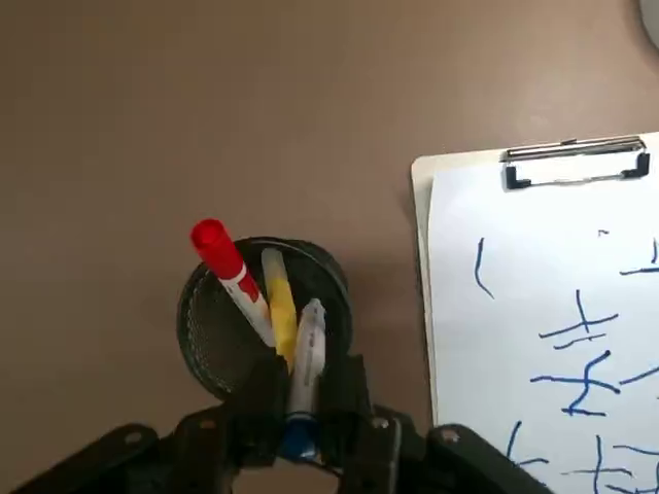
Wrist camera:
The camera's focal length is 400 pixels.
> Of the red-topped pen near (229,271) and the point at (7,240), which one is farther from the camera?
The point at (7,240).
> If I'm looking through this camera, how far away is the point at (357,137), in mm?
287 mm.
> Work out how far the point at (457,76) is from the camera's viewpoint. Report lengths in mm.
281 mm.
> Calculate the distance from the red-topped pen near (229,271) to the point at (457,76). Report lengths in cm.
21.6 cm.
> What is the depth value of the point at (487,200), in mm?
280 mm.
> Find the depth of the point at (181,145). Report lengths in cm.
29.5 cm.
